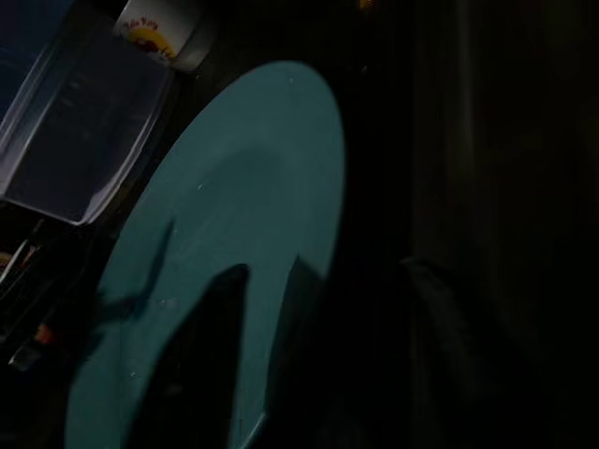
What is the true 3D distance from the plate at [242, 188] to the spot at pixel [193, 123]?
Approximately 7.8 centimetres.
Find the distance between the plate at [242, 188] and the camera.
Approximately 21.4 centimetres.
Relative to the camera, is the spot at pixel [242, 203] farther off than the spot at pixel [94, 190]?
No.
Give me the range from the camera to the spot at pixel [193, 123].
Approximately 25.9 centimetres.
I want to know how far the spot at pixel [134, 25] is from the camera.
Approximately 40.7 centimetres.
